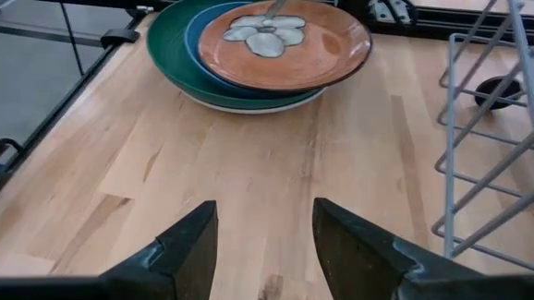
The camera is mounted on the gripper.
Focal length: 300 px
If only the right half of the picture were kept, would the part of the dark green plate at (x=175, y=65) be cropped out?
Answer: Yes
Would a small pan to the right move the dark green plate at (x=175, y=65) closer to the edge of the picture?
Answer: Yes
